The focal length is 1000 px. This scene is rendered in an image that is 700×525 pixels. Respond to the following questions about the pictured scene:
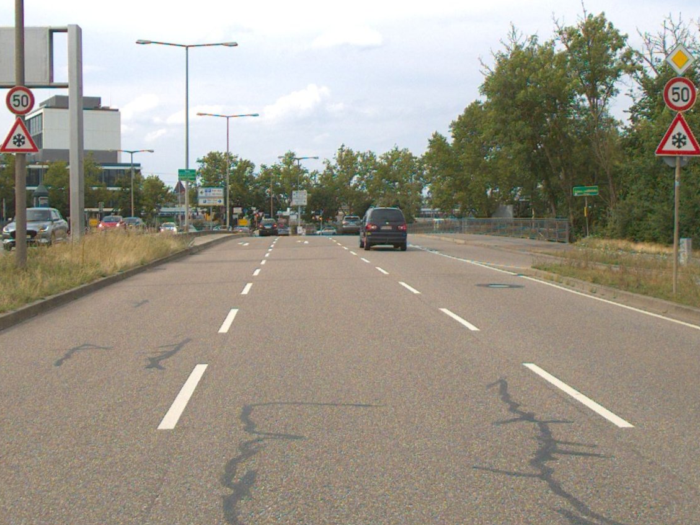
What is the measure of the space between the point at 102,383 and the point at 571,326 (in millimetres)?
7087

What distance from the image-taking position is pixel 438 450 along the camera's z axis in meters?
6.51

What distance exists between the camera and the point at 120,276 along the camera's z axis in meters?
23.8

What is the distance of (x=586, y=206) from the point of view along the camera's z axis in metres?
47.4

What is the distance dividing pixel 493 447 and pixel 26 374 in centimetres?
512

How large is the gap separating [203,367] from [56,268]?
13.3 meters

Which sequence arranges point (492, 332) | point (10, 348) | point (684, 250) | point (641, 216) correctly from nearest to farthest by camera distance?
point (10, 348) → point (492, 332) → point (684, 250) → point (641, 216)

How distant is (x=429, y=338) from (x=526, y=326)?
1968 mm

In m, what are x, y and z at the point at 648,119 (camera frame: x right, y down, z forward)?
(13.08, -6.00, 44.06)

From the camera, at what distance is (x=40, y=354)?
11119mm

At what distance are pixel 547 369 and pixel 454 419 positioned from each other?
2.71 meters

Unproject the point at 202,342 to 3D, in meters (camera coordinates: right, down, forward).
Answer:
(-1.78, 0.92, 12.05)

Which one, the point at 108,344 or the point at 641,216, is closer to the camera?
the point at 108,344

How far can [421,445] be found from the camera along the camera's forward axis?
679 centimetres

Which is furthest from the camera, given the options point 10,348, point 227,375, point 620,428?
point 10,348

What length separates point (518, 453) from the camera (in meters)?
6.47

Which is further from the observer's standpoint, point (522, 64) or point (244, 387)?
point (522, 64)

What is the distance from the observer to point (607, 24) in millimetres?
47262

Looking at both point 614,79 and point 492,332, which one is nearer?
point 492,332

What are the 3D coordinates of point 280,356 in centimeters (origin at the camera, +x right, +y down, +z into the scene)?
(-75, 97, 1089)

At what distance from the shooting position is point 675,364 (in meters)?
10.5

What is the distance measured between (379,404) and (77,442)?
2438 millimetres

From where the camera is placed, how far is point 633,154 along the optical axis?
44478mm
